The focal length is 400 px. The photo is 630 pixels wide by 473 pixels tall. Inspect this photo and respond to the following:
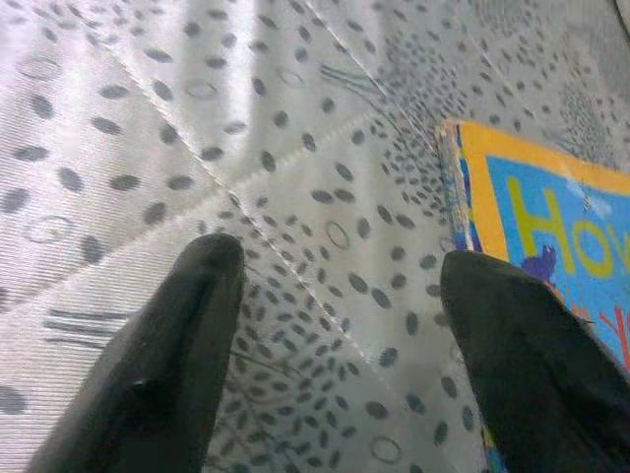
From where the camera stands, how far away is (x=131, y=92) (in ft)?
0.41

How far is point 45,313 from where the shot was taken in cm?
9.5

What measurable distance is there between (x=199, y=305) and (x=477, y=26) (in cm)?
22.4

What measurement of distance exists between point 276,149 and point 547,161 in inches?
5.59

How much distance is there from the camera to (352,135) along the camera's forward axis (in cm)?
15.2

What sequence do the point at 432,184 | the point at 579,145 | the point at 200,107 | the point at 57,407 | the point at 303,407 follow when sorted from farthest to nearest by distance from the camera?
the point at 579,145 > the point at 432,184 > the point at 200,107 > the point at 303,407 > the point at 57,407

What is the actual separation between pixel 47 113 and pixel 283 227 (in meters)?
0.07

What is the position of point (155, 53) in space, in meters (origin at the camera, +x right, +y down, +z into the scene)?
(-0.054, -0.061, 0.133)

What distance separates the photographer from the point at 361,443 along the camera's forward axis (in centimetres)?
11.1

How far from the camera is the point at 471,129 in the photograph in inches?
7.15

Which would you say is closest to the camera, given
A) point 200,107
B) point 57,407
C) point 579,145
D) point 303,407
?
point 57,407

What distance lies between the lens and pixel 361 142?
152mm

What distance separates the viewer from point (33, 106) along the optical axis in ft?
0.37

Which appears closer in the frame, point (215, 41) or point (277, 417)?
point (277, 417)

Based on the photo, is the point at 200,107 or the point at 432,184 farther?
the point at 432,184

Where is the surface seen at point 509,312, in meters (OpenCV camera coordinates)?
(0.034, 0.013, 0.071)

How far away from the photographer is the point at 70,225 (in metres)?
0.10

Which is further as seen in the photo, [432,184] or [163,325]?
[432,184]

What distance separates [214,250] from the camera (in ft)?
0.28

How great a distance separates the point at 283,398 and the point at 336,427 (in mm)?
17

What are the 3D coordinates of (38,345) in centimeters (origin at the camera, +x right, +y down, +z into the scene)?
(-6.4, 2.5, 9.2)

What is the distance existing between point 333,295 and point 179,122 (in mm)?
73

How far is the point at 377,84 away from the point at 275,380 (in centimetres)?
12.4
